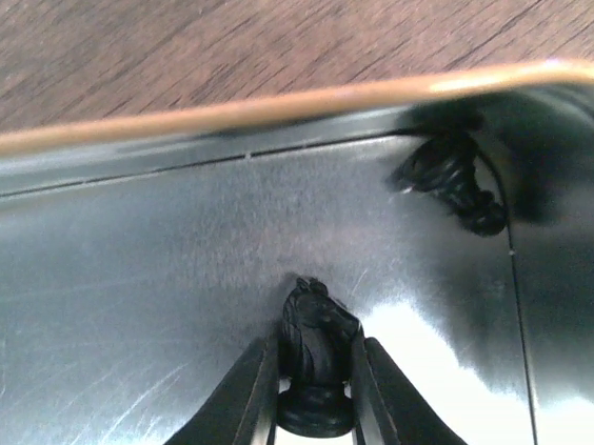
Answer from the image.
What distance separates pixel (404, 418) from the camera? Roughly 6 centimeters
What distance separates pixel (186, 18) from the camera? Roughly 10 centimeters
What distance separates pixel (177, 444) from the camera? Roughly 5 centimeters
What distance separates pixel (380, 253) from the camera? Roughly 10 centimeters
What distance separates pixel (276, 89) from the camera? Roughly 10 centimeters
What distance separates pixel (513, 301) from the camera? Roughly 10 centimeters
